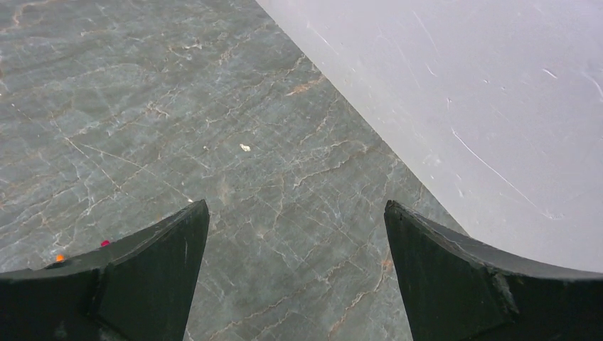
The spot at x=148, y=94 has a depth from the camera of 28.0 cm.
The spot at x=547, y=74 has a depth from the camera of 24.1 cm.
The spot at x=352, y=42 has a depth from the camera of 37.6 cm.
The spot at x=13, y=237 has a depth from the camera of 18.5 cm.
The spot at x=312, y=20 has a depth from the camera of 41.2 cm.
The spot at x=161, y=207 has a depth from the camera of 22.2 cm.
